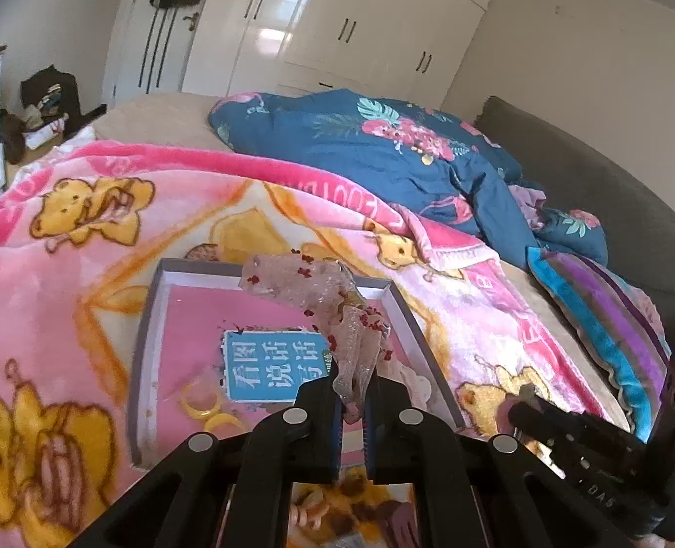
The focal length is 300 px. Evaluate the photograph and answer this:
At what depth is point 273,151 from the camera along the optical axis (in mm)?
612

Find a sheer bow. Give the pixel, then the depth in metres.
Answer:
[332, 307], 0.122 metres

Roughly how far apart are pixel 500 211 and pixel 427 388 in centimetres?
58.8

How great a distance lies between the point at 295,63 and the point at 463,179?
2.176 m

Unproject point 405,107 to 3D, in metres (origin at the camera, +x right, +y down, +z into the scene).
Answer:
(0.270, -0.686, 1.087)

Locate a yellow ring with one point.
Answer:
(200, 397)

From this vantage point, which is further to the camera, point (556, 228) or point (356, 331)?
point (556, 228)

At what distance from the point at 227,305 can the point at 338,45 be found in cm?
260.2

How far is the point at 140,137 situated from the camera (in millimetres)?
664

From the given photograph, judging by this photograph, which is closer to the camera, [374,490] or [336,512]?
[336,512]

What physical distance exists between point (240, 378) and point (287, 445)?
0.724ft

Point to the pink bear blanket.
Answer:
(57, 277)

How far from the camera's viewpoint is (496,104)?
70.94 inches

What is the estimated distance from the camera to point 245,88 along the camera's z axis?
82.84 inches

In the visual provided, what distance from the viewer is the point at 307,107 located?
0.658 metres

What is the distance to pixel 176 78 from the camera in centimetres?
217.4

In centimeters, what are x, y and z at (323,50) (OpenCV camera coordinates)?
(-14.1, -187.8, 203.8)

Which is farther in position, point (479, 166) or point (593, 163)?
point (593, 163)

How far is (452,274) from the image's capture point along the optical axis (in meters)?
0.572

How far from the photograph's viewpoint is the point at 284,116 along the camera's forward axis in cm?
64.6
